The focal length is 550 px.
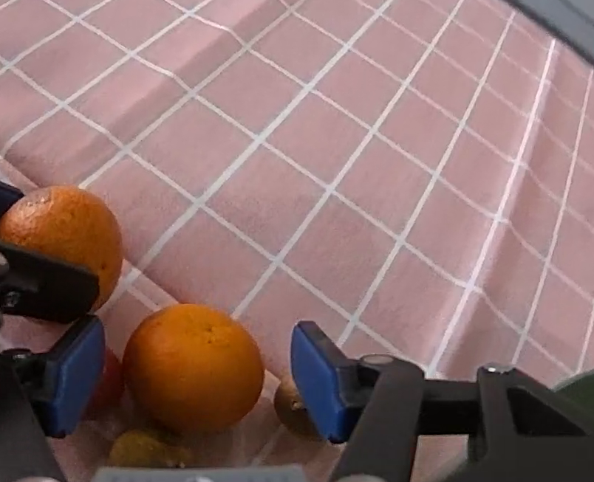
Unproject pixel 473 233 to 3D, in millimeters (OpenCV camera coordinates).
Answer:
(85, -3, 257)

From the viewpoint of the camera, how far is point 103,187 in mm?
209

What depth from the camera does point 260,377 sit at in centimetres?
16.7

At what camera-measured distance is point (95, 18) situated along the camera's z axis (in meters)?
0.252

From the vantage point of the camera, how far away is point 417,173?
0.264 metres

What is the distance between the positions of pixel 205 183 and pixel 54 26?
4.63 inches

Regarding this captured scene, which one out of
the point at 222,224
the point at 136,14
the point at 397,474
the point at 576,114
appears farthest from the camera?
the point at 576,114

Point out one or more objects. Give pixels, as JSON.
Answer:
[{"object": "kiwi", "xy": [287, 405]}]

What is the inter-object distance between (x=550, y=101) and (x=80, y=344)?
12.81 inches

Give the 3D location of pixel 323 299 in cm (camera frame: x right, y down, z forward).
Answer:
(1.0, 2.3, 21.7)

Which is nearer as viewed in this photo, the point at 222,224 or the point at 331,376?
the point at 331,376

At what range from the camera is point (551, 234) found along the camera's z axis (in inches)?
10.83

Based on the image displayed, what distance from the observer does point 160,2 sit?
0.889 feet

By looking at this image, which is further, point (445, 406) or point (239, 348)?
point (239, 348)

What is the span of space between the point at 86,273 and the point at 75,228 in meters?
0.021

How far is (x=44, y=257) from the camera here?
12.9 centimetres

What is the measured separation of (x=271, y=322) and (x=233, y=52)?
0.140 meters

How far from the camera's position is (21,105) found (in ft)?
0.707
